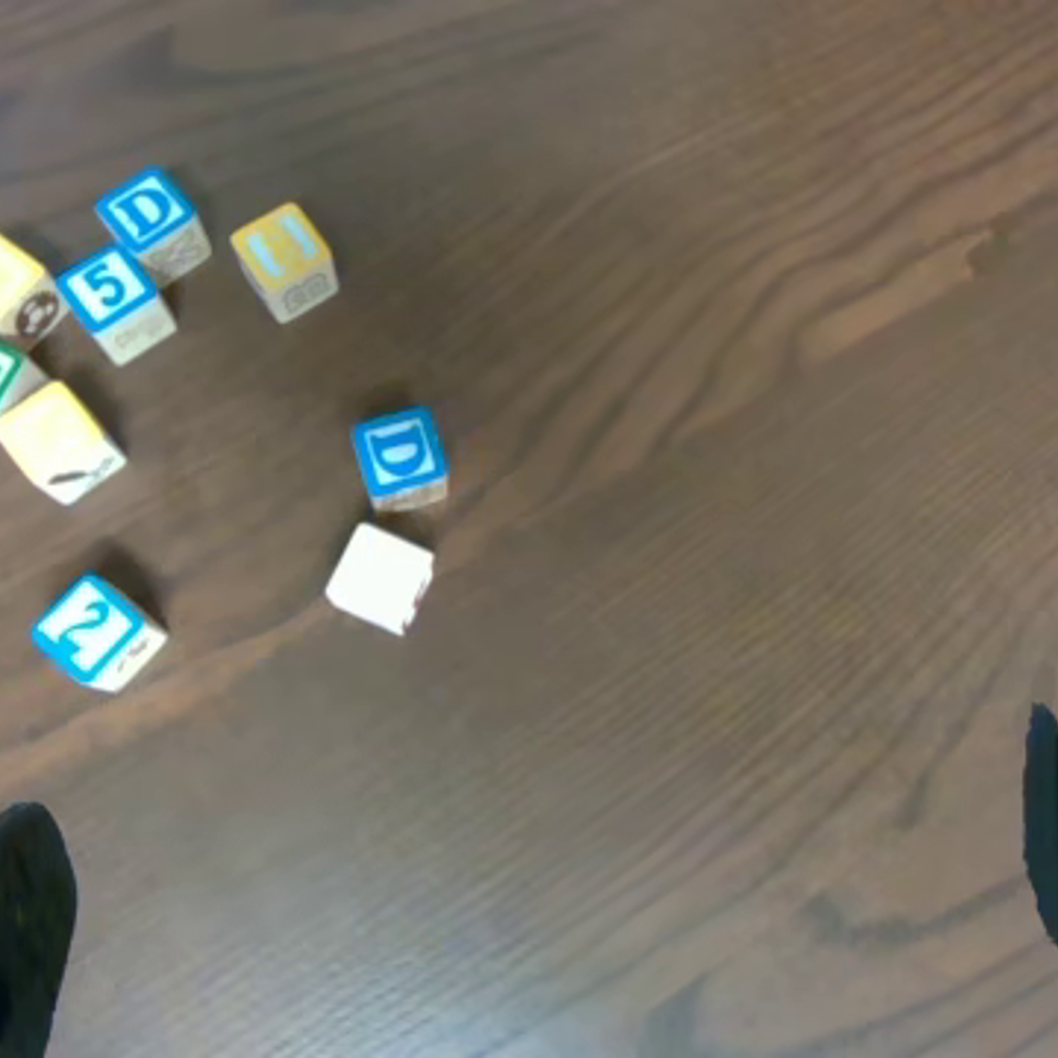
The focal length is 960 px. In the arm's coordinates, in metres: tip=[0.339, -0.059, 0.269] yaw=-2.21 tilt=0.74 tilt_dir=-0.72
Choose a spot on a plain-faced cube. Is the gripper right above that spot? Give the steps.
Plain-faced cube: pixel (383, 574)
Spot straight below the gripper: (472, 841)
Gap right in the picture ≈ -0.037 m
Gap up in the picture ≈ 0.095 m
Picture right, in the arm's axes = (cos(yaw), sin(yaw)) = (cos(-2.21), sin(-2.21)) = (-0.597, -0.803)
Picture up, in the arm's axes = (-sin(yaw), cos(yaw)) = (0.803, -0.597)
Move = gap right * picture right + gap up * picture up = -0.037 * (-0.597, -0.803) + 0.095 * (0.803, -0.597) = (0.098, -0.027) m
Goal = tip + move = (0.339, -0.059) + (0.098, -0.027) = (0.437, -0.086) m
Distance to move = sqrt(0.098^2 + (-0.027)^2) = 0.102 m
Lined up (within 0.02 m)? 0.102 >= 0.02, so no
